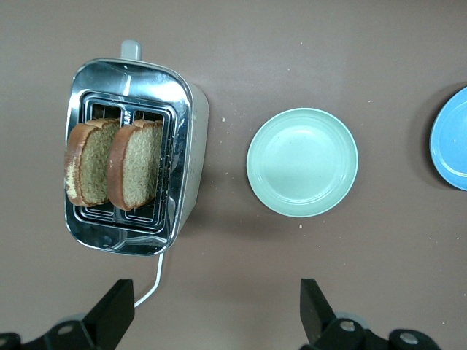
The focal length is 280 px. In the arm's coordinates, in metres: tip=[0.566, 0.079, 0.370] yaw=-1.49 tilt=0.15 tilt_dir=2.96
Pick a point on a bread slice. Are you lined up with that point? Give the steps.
Bread slice: pixel (91, 138)
Spot straight below the gripper: (237, 165)
Gap right in the picture ≈ -0.156 m
Gap up in the picture ≈ 0.073 m
Picture right, in the arm's axes = (cos(yaw), sin(yaw)) = (cos(-1.49), sin(-1.49)) = (0.081, -0.997)
Picture up, in the arm's axes = (-sin(yaw), cos(yaw)) = (0.997, 0.081)
Move = gap right × picture right + gap up × picture up = -0.156 × (0.081, -0.997) + 0.073 × (0.997, 0.081) = (0.060, 0.161) m
Goal = tip + move = (0.566, 0.079) + (0.060, 0.161) = (0.626, 0.240) m
Distance to move = √(0.060² + 0.161²) = 0.172 m
Lined up (within 0.02 m)? 0.172 ≥ 0.02, so no
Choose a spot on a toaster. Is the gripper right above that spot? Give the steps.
Toaster: pixel (128, 89)
Spot straight below the gripper: (237, 165)
Gap right in the picture ≈ -0.120 m
Gap up in the picture ≈ 0.127 m
Picture right, in the arm's axes = (cos(yaw), sin(yaw)) = (cos(-1.49), sin(-1.49)) = (0.081, -0.997)
Picture up, in the arm's axes = (-sin(yaw), cos(yaw)) = (0.997, 0.081)
Move = gap right × picture right + gap up × picture up = -0.120 × (0.081, -0.997) + 0.127 × (0.997, 0.081) = (0.117, 0.130) m
Goal = tip + move = (0.566, 0.079) + (0.117, 0.130) = (0.683, 0.209) m
Distance to move = √(0.117² + 0.130²) = 0.175 m
Lined up (within 0.02 m)? 0.175 ≥ 0.02, so no
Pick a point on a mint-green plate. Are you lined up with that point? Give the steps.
Mint-green plate: pixel (302, 160)
Spot straight below the gripper: (237, 165)
Gap right in the picture ≈ 0.120 m
Gap up in the picture ≈ 0.009 m
Picture right, in the arm's axes = (cos(yaw), sin(yaw)) = (cos(-1.49), sin(-1.49)) = (0.081, -0.997)
Picture up, in the arm's axes = (-sin(yaw), cos(yaw)) = (0.997, 0.081)
Move = gap right × picture right + gap up × picture up = 0.120 × (0.081, -0.997) + 0.009 × (0.997, 0.081) = (0.019, -0.119) m
Goal = tip + move = (0.566, 0.079) + (0.019, -0.119) = (0.585, -0.040) m
Distance to move = √(0.019² + (-0.119)²) = 0.121 m
Lined up (within 0.02 m)? 0.121 ≥ 0.02, so no
